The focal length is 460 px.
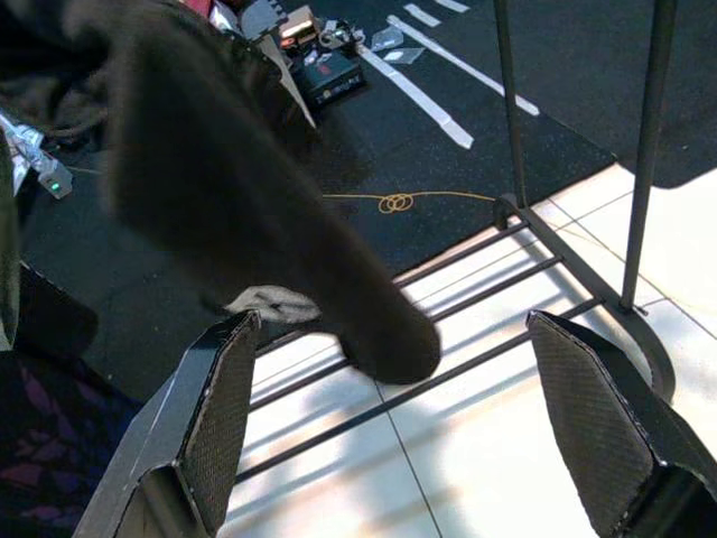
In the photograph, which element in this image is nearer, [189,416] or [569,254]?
[189,416]

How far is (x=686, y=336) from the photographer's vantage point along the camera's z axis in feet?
2.395

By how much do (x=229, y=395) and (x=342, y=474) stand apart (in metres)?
0.782

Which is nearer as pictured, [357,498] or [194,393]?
[194,393]

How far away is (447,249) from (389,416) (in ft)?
1.230

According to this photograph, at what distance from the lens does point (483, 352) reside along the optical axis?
2.590ft

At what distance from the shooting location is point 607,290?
0.711 metres

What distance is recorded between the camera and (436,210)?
1.093m

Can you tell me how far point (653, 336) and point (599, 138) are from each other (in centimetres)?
60.4

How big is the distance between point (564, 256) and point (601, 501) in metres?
0.782

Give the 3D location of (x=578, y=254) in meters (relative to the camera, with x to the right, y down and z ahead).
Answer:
(0.420, -0.016, 0.861)

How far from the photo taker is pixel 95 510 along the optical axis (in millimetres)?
64

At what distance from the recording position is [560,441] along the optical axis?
0.325ft

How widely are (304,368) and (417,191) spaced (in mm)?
538

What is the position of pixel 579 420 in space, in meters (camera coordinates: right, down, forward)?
(0.044, 0.031, 0.089)

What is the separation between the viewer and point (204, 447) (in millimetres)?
74

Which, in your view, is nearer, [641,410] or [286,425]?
[641,410]

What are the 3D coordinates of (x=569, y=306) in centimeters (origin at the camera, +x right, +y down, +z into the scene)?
(36.6, 7.5, 78.2)

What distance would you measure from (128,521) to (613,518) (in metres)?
0.079

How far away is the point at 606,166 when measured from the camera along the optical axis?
0.992 metres

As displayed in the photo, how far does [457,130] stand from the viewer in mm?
1280
